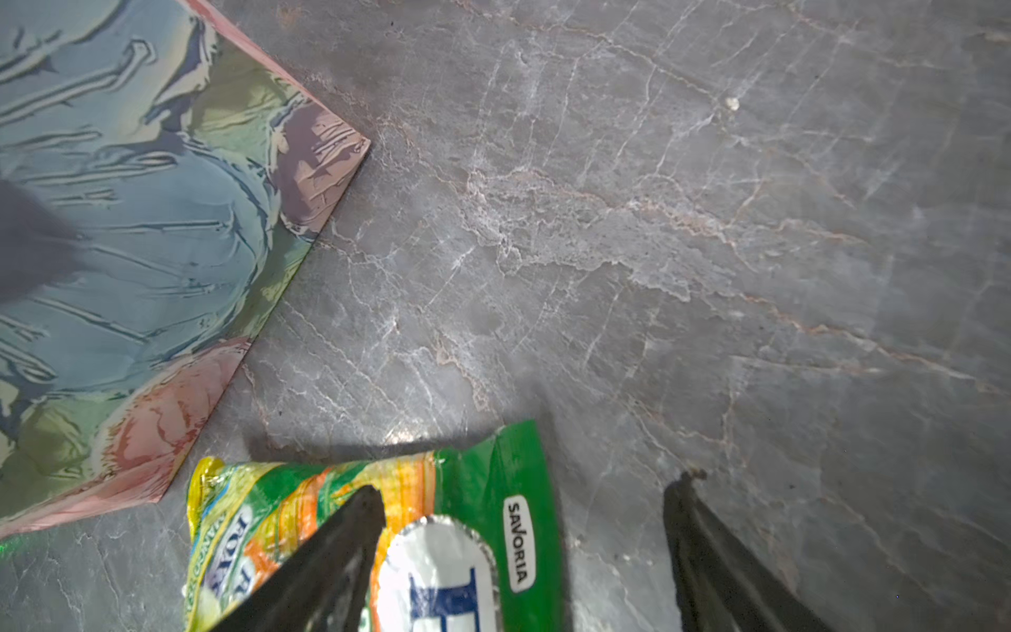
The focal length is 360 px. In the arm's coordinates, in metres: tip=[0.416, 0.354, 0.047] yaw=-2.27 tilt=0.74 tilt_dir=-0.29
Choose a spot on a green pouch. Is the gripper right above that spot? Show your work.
Green pouch: pixel (481, 465)
Where the gripper would land: (537, 486)
Offset right in the picture ≈ -0.015 m
Offset up in the picture ≈ 0.007 m
Picture right, in the arm's axes = (cos(yaw), sin(yaw)) = (cos(-2.27), sin(-2.27)) = (-0.644, -0.765)
Picture up, in the arm's axes = (-sin(yaw), cos(yaw)) = (0.765, -0.644)
Move = offset right × picture right + offset up × picture up = -0.015 × (-0.644, -0.765) + 0.007 × (0.765, -0.644) = (0.015, 0.007) m
Goal = tip + move = (0.416, 0.354) + (0.015, 0.007) = (0.431, 0.361) m
Distance to move = √(0.015² + 0.007²) = 0.017 m
Lined up (within 0.02 m)? 0.017 < 0.02, so yes
